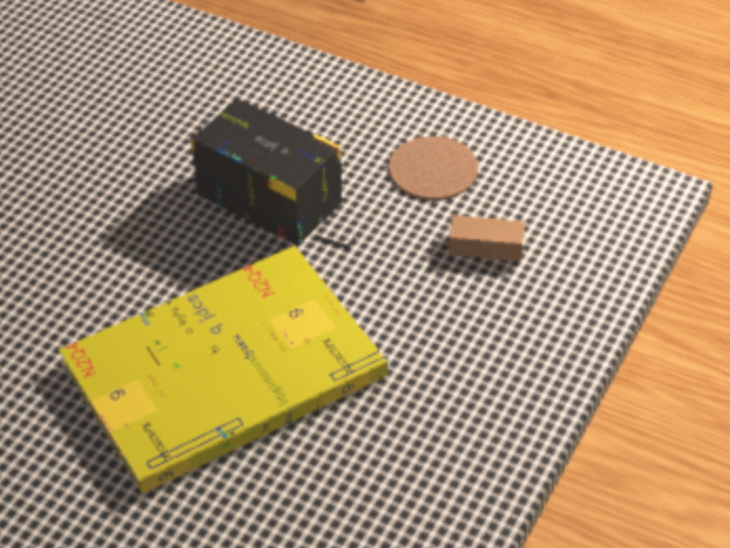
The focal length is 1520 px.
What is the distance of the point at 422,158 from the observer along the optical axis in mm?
1501

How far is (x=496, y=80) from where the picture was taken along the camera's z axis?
2737mm

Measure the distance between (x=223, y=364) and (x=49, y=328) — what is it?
17.2 centimetres

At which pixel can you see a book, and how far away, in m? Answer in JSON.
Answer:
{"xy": [221, 366], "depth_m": 1.306}

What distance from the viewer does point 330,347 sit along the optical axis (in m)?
1.319

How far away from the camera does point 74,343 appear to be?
52.15 inches

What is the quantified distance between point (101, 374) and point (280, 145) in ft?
0.901

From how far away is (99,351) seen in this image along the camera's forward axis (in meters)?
1.318

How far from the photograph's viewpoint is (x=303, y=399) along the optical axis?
128.0cm

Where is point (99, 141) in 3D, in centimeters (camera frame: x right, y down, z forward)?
(-26.6, -13.2, 152.8)

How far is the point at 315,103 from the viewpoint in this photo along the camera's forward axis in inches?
61.54

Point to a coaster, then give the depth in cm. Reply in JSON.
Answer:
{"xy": [433, 169], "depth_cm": 149.1}

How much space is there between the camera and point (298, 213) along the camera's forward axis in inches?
55.00

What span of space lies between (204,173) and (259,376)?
241 mm

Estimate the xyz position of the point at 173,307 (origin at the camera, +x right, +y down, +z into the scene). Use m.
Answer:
(-0.171, 0.030, 1.352)

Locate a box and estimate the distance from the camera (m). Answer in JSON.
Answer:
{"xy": [267, 171], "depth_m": 1.389}

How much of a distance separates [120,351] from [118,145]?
0.285 metres
